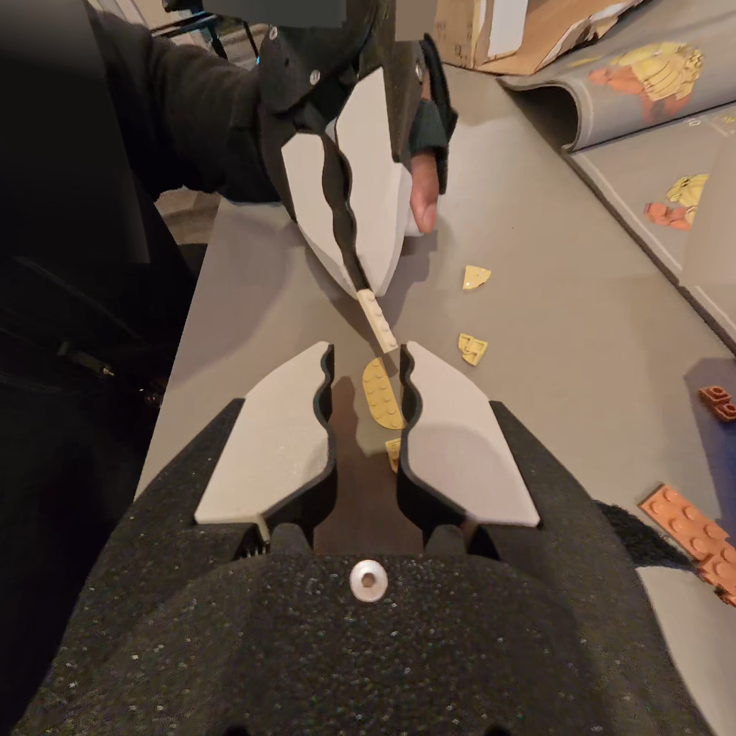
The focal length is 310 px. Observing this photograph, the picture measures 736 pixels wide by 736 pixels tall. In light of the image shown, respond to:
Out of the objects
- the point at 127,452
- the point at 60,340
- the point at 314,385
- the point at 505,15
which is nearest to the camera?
the point at 314,385

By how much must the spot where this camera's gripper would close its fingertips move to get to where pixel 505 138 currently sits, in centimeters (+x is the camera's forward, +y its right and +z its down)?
(12.1, 11.8, -18.8)

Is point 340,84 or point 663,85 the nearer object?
point 340,84

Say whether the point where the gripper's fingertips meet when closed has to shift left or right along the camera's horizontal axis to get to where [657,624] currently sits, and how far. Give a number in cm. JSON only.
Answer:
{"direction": "right", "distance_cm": 4.6}

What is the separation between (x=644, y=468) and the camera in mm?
140

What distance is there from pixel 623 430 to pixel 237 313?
0.25 m

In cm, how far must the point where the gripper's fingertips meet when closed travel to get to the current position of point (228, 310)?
15.2

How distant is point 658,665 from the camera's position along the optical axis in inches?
1.76

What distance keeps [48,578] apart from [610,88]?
0.44m

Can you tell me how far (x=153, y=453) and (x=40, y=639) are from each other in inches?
3.71

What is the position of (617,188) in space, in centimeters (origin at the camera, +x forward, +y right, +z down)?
(21.0, 17.0, -12.2)

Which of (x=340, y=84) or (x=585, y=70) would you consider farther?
(x=585, y=70)

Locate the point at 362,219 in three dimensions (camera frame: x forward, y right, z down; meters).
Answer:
(0.140, -0.003, -0.067)

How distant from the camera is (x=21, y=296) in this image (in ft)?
0.55

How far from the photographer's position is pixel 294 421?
0.281 feet

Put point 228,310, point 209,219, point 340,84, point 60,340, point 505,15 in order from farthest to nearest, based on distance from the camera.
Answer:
point 209,219 > point 505,15 > point 228,310 > point 60,340 > point 340,84

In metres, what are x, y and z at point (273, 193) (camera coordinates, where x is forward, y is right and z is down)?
(0.288, -0.088, -0.163)

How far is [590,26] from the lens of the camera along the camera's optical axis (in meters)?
0.28

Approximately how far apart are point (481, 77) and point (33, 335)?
0.44 metres

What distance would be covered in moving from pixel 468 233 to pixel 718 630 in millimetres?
232

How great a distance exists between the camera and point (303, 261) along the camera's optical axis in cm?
25.1

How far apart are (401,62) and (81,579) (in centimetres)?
29.7

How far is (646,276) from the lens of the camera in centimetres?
18.2

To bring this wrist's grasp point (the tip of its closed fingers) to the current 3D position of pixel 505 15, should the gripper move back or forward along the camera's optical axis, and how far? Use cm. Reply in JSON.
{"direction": "forward", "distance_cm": 14.6}

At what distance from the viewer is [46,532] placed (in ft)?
0.52

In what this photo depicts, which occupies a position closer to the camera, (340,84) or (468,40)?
(340,84)

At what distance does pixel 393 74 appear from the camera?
127 millimetres
